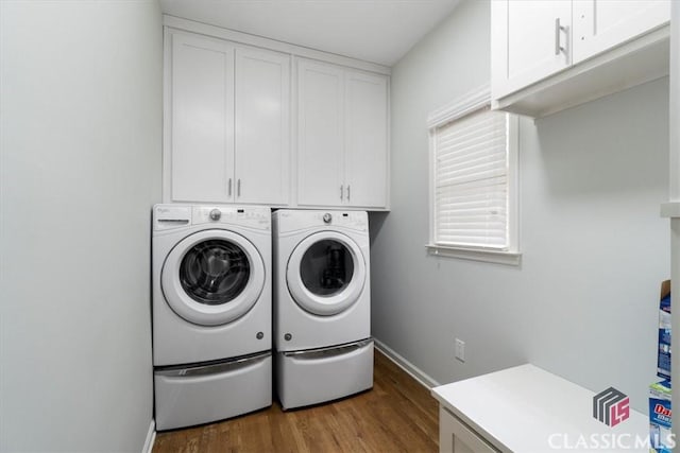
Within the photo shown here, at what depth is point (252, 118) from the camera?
7.13 feet

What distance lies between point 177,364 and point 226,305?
1.31ft

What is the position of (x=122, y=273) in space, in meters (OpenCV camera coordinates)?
(-0.83, 0.18, 1.15)

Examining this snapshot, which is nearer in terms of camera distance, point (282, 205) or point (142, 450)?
point (142, 450)

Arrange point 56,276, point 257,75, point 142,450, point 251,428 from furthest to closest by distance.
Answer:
point 257,75 → point 251,428 → point 142,450 → point 56,276

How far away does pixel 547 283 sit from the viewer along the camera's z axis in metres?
1.34

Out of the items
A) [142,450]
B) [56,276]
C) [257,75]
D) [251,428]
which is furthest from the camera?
[257,75]

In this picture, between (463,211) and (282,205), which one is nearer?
(463,211)

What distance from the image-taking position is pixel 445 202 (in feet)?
6.45

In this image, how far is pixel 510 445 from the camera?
88cm

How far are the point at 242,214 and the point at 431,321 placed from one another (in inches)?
56.8

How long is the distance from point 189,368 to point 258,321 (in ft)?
1.43

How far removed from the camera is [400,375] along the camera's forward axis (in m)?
2.29

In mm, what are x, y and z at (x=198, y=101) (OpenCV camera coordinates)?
(-953, -842, 2023)

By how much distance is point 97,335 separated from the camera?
0.88 metres

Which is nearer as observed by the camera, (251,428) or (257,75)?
(251,428)

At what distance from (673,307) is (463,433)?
835 millimetres

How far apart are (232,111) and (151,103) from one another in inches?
22.6

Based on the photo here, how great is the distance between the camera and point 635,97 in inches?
40.8

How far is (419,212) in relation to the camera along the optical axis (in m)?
2.22

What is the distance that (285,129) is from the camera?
7.44 feet

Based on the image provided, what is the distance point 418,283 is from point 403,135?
1176mm

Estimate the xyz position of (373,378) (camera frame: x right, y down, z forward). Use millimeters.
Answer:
(249, 1130, 2240)
